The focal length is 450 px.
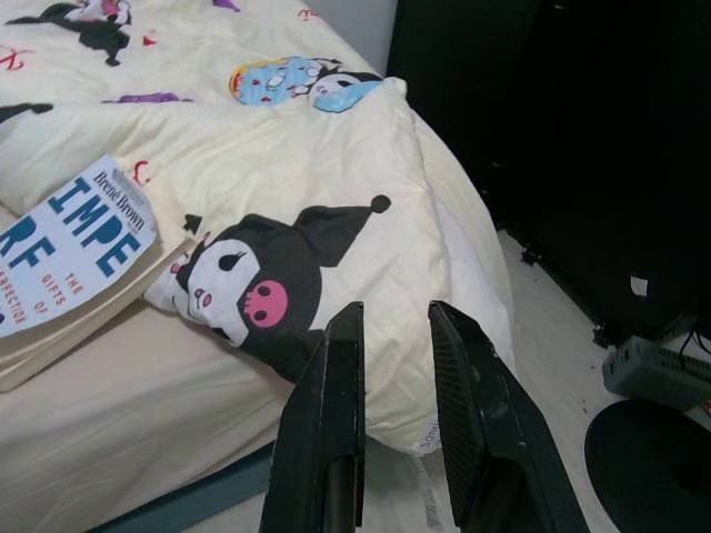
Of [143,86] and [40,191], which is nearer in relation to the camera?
[40,191]

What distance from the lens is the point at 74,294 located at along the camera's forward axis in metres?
0.388

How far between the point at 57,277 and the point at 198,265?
125mm

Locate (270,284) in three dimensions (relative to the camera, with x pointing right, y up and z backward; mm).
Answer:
(-72, -20, -388)

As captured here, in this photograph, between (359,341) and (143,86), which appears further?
(143,86)

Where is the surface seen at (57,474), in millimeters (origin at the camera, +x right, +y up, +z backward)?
(-257, -185, -388)

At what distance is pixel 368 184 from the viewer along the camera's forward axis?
0.439 m

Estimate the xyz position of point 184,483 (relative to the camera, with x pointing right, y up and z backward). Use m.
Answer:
(-0.191, -0.251, -0.506)

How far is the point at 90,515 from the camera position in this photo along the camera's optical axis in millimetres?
453

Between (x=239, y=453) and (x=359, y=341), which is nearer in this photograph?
(x=359, y=341)

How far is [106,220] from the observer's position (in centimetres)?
42.7

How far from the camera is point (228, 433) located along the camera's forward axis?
0.469m

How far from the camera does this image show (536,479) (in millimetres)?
64

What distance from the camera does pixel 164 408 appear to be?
1.341 ft

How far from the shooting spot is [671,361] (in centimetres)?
90.3

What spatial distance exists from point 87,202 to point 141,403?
203mm

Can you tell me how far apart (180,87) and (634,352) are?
3.255 ft

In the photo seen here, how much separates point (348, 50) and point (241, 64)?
7.27 inches

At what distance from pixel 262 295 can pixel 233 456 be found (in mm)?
232

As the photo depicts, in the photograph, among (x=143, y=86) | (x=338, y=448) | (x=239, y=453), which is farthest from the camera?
(x=143, y=86)

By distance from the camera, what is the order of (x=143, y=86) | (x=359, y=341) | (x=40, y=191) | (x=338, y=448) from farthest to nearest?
(x=143, y=86) → (x=40, y=191) → (x=359, y=341) → (x=338, y=448)

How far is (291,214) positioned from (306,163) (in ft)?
0.227

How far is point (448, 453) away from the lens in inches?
3.46
